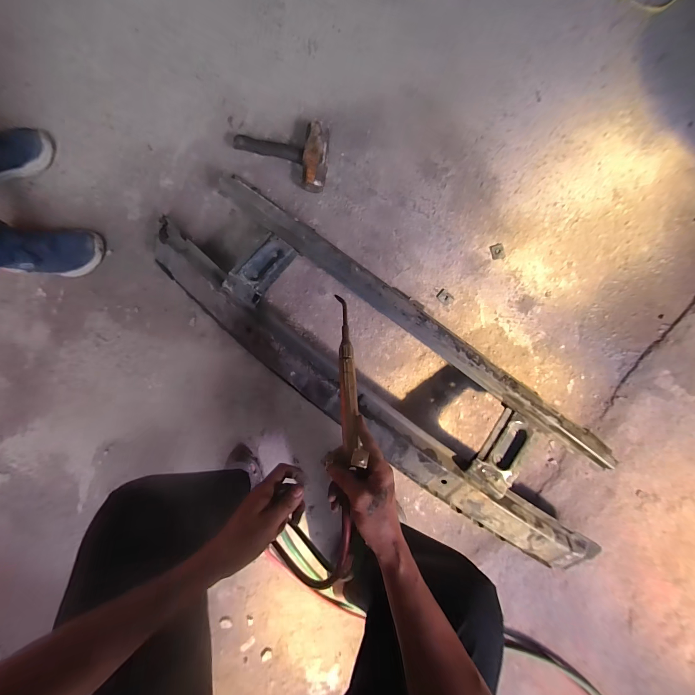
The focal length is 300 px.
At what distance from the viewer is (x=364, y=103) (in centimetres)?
82.0

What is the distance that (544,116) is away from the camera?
2.567 ft

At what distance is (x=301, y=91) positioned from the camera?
823 mm

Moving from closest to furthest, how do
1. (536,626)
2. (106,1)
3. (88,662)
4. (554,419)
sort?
(88,662)
(554,419)
(536,626)
(106,1)

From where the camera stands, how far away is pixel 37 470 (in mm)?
864

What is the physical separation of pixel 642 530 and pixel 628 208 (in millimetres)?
796

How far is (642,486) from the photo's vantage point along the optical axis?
745 millimetres

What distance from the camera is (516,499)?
68.4 centimetres

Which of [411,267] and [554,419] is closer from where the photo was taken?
[554,419]

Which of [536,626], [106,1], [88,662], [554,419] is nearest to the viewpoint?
[88,662]

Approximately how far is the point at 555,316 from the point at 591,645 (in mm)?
798

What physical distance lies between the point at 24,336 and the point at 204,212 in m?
0.619

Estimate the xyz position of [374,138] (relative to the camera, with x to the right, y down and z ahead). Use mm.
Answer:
(73, -563, 818)

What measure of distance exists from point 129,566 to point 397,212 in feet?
3.017

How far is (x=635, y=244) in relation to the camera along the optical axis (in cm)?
77.4

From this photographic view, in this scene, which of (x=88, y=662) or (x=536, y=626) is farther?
(x=536, y=626)

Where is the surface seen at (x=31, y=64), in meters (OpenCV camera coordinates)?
(-0.883, -0.790, 0.847)

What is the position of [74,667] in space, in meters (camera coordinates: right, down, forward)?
(-0.242, 0.283, 0.268)

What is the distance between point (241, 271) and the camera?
27.34 inches

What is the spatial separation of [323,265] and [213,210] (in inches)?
14.35

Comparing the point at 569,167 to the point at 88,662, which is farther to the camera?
the point at 569,167

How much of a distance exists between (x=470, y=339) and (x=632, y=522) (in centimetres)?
57.8

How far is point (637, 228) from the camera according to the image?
771 mm
